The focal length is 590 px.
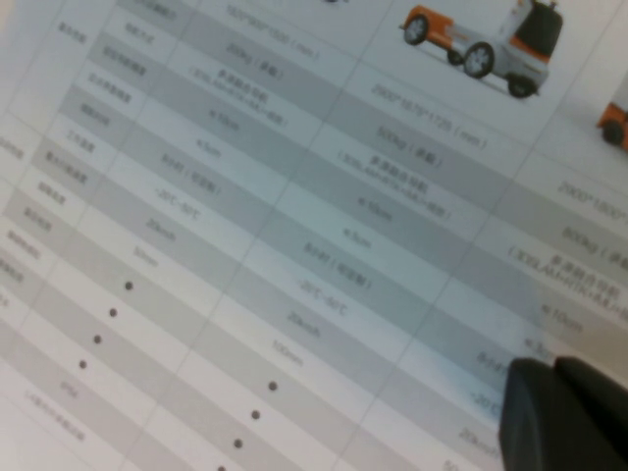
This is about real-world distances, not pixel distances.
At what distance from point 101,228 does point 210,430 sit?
0.060 m

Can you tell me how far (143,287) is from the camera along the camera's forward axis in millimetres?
154

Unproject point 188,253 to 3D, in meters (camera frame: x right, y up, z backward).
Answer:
(-0.031, -0.001, -0.151)

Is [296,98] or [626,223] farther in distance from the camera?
[296,98]

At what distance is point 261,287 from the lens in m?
0.146

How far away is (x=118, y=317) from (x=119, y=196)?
32 mm

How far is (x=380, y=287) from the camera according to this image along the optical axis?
13.9 cm

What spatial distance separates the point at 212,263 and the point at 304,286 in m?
0.025

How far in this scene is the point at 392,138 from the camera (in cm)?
14.1

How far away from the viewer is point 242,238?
14.8 centimetres

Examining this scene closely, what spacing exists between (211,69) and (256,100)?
0.60 inches

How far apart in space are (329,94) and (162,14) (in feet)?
0.168

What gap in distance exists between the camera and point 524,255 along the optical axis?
0.131 meters

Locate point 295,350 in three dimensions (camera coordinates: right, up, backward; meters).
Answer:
(-0.004, -0.025, -0.143)

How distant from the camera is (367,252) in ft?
0.460

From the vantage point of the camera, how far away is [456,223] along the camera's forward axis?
13.6cm

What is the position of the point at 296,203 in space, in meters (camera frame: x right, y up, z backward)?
(-0.004, 0.011, -0.145)

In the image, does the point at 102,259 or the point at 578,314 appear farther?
the point at 102,259

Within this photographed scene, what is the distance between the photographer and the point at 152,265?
0.153 meters

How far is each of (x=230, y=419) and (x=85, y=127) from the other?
8.6 cm

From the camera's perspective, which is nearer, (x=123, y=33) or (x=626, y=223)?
(x=626, y=223)
